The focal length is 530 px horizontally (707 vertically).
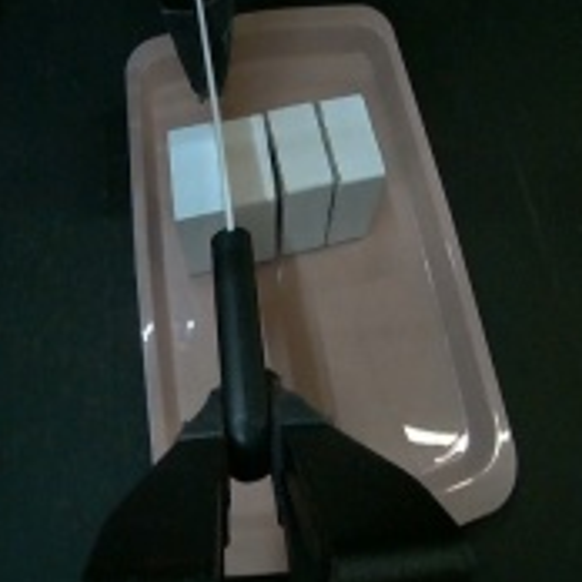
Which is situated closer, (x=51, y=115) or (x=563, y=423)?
(x=563, y=423)

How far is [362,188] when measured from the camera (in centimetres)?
22.8

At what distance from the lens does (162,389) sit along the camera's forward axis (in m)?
0.221

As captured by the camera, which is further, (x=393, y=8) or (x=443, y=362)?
(x=393, y=8)

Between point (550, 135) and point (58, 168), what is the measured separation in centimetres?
26.1

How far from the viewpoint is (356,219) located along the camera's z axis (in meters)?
0.245

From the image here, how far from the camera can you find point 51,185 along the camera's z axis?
0.873 ft

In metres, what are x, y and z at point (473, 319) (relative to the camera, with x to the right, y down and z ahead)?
(0.080, 0.010, 0.241)

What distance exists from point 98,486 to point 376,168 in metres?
0.153

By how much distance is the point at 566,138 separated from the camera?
296 mm

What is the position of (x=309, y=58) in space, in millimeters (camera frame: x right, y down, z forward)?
(10, -99, 308)

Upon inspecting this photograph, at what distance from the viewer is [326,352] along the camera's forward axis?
0.240 m

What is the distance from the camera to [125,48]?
0.305 m

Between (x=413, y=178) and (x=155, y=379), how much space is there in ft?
0.485

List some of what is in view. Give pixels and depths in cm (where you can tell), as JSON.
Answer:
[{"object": "pink tray", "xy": [456, 349], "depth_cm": 24.3}, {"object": "sushi roll", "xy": [282, 178], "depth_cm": 22.1}, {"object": "knife", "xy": [205, 48]}]

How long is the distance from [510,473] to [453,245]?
0.081 metres

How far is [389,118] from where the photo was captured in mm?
291
